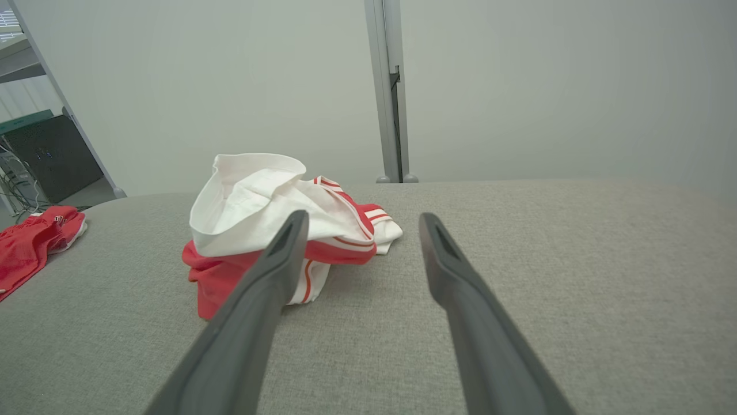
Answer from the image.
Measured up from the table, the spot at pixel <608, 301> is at 0mm.
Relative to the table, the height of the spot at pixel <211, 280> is 58mm.
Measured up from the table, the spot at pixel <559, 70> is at 99mm.
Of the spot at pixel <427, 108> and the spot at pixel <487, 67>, the spot at pixel <487, 67> is higher.
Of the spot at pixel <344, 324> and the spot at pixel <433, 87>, the spot at pixel <344, 324> is lower.
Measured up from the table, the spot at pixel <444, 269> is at 126mm.
